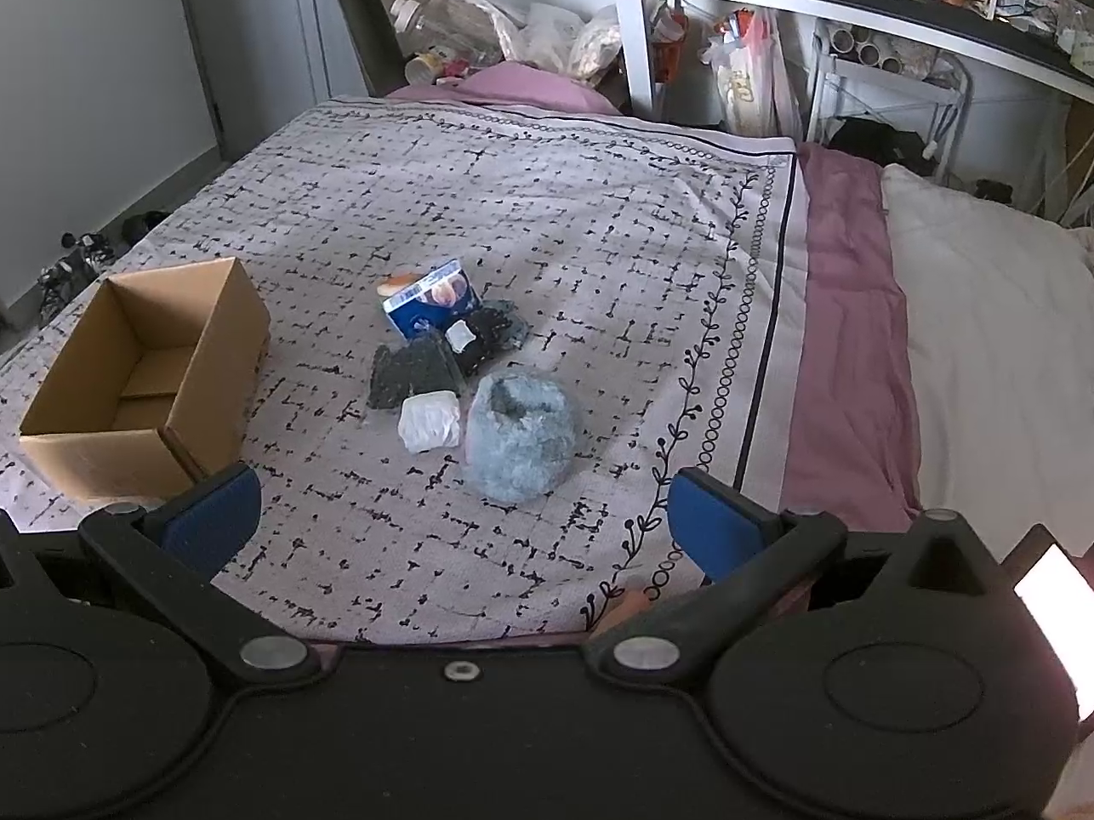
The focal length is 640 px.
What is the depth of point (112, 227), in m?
1.630
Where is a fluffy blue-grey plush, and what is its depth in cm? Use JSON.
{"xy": [519, 436], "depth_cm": 39.1}
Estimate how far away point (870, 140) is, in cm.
104.3
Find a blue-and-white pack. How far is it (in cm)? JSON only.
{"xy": [431, 300], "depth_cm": 51.7}
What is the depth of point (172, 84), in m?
1.718
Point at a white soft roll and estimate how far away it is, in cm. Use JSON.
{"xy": [431, 423], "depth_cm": 44.5}
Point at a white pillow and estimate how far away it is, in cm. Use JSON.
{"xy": [995, 335], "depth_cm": 48.2}
